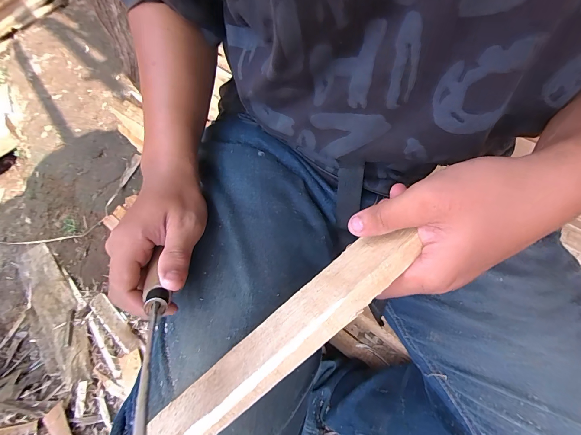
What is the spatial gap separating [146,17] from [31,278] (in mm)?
1125

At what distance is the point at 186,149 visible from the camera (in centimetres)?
27.1

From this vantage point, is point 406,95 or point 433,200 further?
point 406,95

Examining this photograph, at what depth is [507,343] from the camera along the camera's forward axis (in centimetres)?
26.3

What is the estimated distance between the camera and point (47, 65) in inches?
56.22

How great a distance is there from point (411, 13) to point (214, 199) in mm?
207

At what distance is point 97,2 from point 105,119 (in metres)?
0.593

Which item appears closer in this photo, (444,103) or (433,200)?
(433,200)

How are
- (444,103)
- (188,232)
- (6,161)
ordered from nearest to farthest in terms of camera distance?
(444,103) < (188,232) < (6,161)

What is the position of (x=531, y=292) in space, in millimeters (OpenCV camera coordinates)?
(213, 66, 271)

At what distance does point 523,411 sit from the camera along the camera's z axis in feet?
0.814

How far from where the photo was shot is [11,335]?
95.2 centimetres

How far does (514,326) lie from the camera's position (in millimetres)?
263

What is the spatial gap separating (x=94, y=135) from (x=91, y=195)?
32.1cm

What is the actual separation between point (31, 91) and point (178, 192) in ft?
5.214

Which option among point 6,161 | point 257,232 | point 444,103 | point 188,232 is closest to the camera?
point 444,103

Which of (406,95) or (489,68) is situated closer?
(489,68)

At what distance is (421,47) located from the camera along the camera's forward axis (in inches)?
6.92

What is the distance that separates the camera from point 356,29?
7.60 inches

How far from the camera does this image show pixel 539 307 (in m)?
0.263

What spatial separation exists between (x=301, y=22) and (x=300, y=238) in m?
0.175

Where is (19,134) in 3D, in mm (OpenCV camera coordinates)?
(-1077, -331, 1220)

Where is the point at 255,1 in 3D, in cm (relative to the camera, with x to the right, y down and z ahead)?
(-2.3, -14.3, 20.2)
